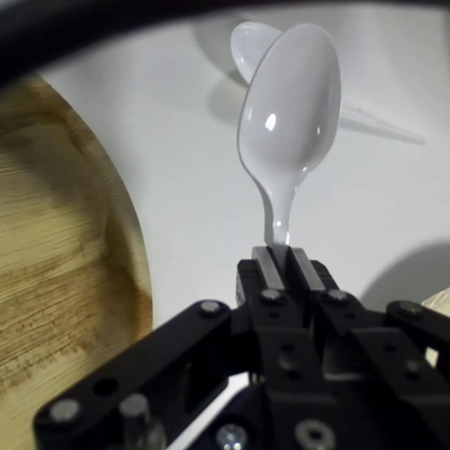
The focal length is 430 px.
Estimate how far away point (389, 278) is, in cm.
28.2
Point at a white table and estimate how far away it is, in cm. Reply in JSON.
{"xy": [202, 207], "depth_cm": 23.3}
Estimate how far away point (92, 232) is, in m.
0.201
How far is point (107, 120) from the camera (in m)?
0.214
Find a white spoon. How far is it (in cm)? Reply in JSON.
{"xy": [292, 100], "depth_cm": 16.4}
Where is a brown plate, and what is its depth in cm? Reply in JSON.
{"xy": [126, 250], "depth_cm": 19.1}
